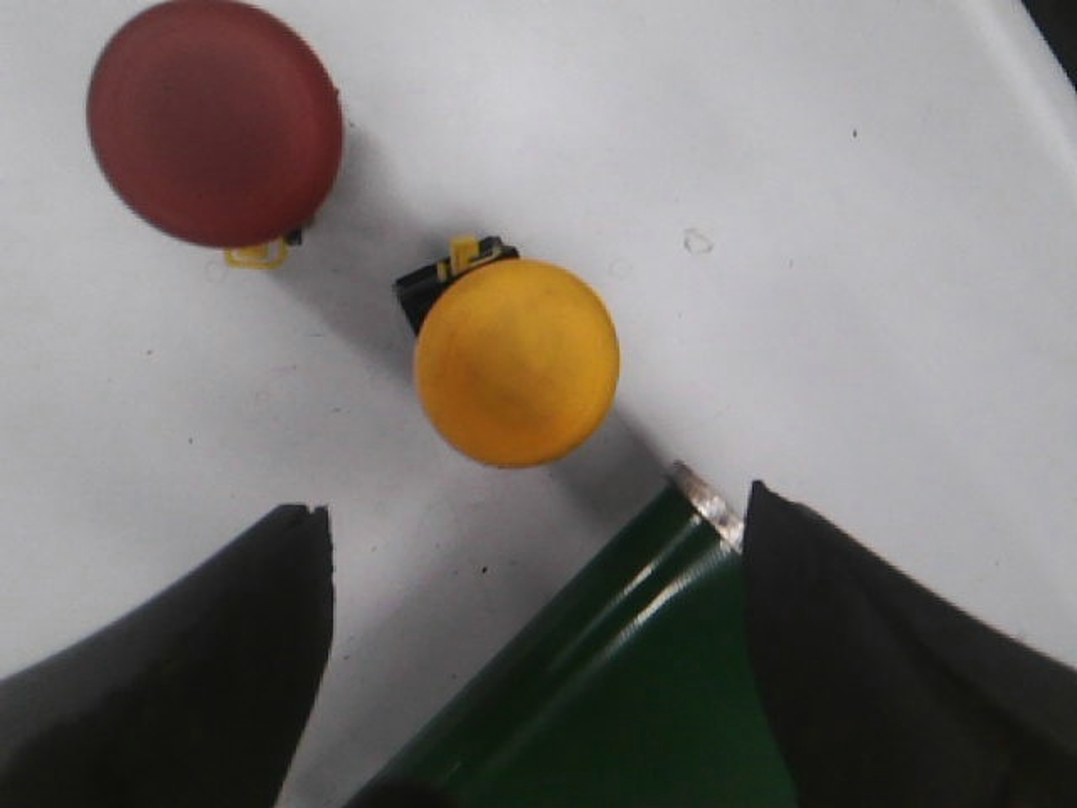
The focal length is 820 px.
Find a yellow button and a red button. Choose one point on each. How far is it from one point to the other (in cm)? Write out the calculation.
Yellow button: at (517, 357), depth ≈ 15.1 cm
Red button: at (211, 108), depth ≈ 13.1 cm
Gap in the image plane ≈ 6.2 cm
Depth gap = 15.1 − 13.1 = 2.0 cm
Distance = √(gap in the image plane² + depth gap²) = √(6.2² + 2.0²) = 6.5 cm
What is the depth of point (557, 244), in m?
0.224
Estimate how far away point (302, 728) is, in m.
0.106
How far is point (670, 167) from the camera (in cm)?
22.8
